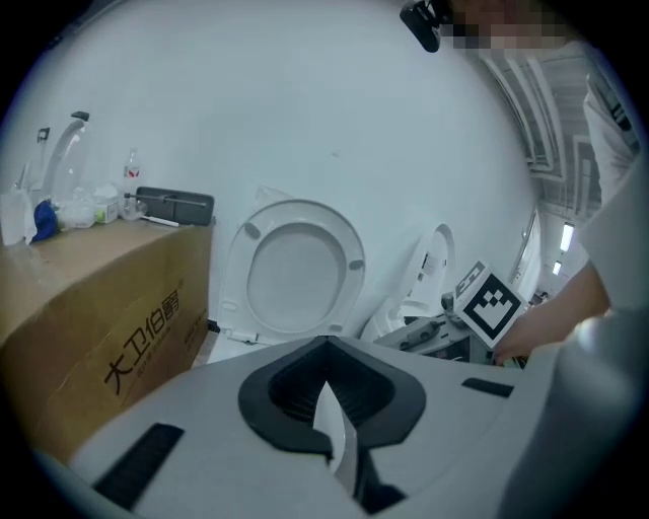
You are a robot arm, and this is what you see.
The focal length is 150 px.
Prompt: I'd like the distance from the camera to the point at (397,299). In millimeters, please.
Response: Looks like 703mm.

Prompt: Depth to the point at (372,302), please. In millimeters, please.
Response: Approximately 855mm.

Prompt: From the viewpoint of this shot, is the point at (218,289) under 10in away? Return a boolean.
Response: False

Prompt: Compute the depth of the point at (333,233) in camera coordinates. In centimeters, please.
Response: Estimated at 36.2cm.

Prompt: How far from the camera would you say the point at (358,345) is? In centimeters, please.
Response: 9.9cm or so.

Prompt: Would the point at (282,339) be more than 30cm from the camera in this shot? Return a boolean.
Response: True

